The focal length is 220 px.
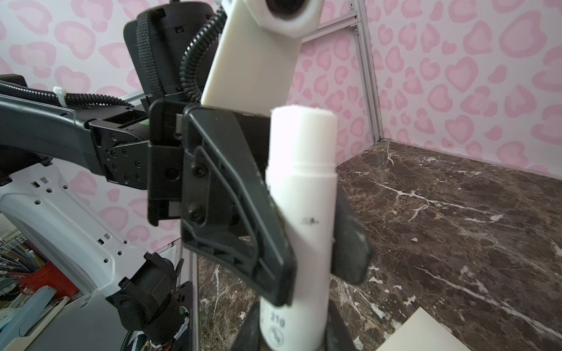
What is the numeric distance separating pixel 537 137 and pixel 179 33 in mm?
654

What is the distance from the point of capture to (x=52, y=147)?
227mm

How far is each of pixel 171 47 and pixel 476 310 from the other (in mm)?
436

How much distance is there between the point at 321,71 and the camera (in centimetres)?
72.8

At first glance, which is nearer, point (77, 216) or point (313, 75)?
point (77, 216)

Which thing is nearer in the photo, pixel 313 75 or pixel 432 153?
pixel 432 153

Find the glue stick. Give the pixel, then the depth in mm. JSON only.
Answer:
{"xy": [301, 194], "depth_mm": 69}

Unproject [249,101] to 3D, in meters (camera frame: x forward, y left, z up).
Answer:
(0.134, 0.019, 0.042)

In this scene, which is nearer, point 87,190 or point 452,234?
point 452,234

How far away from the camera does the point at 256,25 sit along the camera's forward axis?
108 millimetres

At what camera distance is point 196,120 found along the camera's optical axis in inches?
3.78

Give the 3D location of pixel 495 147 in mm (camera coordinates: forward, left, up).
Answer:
(504, -510, 63)

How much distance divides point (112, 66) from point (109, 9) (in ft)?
0.386

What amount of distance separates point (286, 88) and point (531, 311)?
389mm

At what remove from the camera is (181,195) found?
0.403ft

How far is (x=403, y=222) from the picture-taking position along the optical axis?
1.466 feet

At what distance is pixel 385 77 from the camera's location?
2.364 feet

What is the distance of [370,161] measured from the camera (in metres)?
0.693
